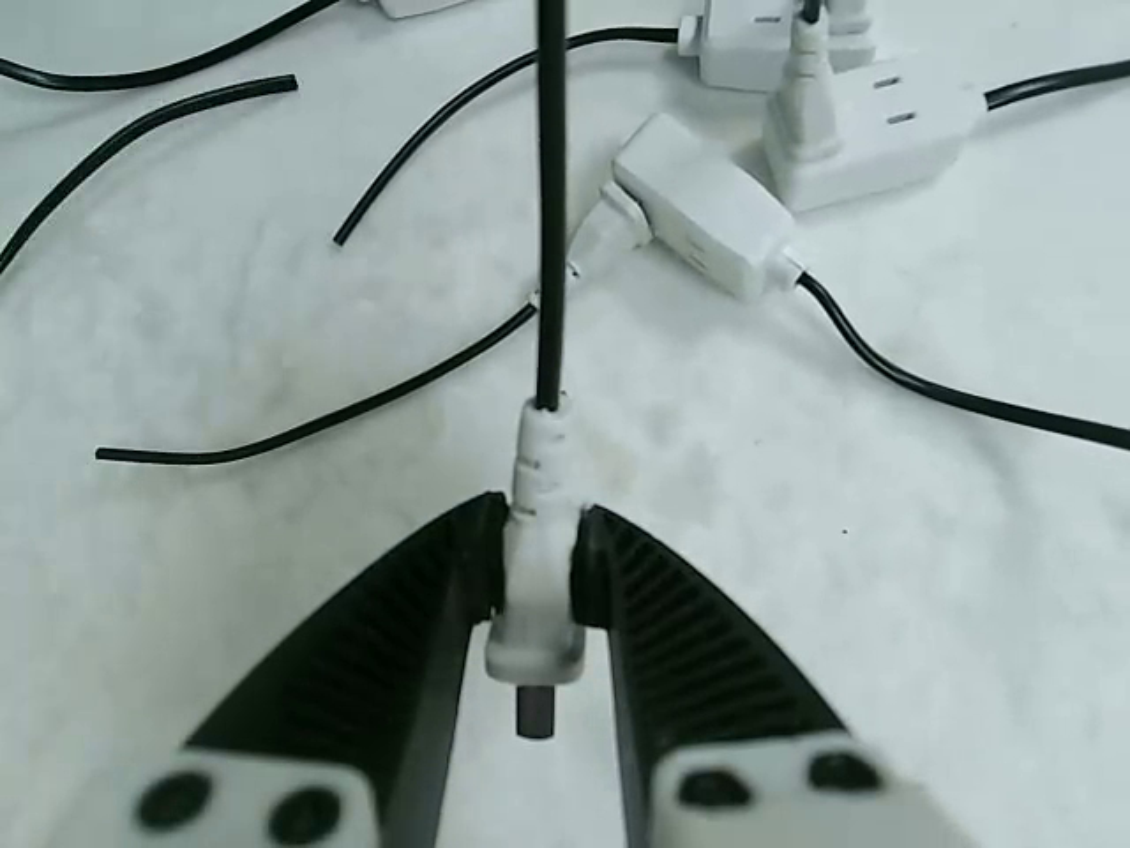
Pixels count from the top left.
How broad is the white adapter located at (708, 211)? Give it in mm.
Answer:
approx. 27 millimetres
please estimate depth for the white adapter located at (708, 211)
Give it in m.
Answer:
approx. 0.198 metres
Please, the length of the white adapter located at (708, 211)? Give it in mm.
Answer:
approx. 56 millimetres
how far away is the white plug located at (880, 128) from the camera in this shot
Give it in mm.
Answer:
approx. 207 millimetres
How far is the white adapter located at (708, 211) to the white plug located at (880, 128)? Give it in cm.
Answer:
approx. 5.2 centimetres
